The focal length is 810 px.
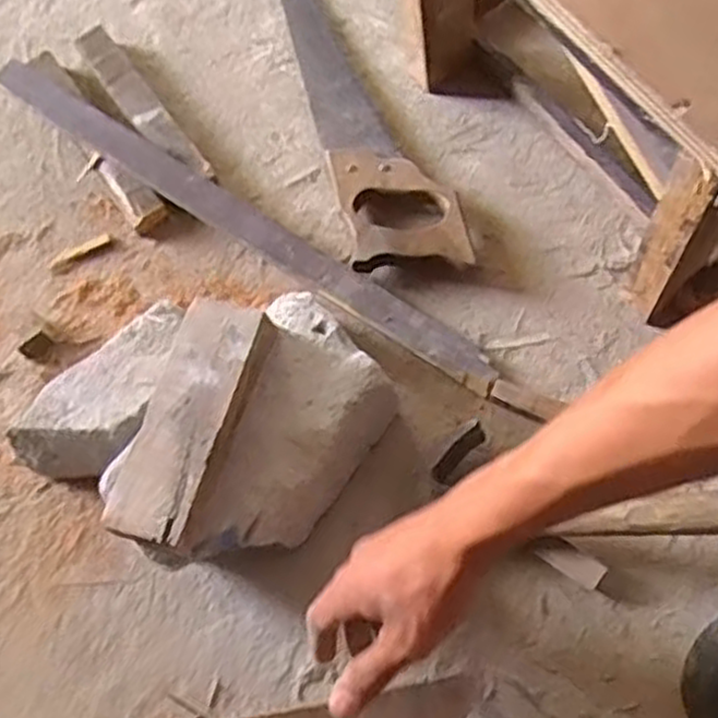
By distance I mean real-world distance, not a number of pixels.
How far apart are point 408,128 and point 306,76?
106mm

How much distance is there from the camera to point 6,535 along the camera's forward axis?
2.034 feet

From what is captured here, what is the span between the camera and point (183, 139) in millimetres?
723

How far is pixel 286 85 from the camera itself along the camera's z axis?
2.470 ft

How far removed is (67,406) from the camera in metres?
0.584

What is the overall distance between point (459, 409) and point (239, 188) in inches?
10.87

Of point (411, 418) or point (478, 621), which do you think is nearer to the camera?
point (478, 621)

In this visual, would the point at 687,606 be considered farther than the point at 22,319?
No

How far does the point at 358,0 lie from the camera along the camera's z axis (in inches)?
30.97

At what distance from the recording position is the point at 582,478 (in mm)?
356

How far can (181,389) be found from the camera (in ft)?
1.773

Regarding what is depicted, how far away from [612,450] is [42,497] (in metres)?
0.456

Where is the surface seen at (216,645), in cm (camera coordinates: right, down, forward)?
(-10.0, 20.2, 56.9)

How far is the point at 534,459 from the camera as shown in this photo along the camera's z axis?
377 mm

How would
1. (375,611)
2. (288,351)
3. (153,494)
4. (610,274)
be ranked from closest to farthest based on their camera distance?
(375,611), (153,494), (288,351), (610,274)

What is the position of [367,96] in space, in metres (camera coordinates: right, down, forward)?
(0.008, -0.227, 0.729)

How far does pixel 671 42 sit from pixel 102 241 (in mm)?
467

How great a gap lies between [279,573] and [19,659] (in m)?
0.195

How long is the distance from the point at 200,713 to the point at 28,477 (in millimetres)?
225

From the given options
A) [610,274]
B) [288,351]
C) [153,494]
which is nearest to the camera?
[153,494]

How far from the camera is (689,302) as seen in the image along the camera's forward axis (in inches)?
24.25

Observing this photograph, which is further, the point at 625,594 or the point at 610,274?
the point at 610,274

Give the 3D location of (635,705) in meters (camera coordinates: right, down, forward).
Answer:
(0.186, 0.233, 0.524)
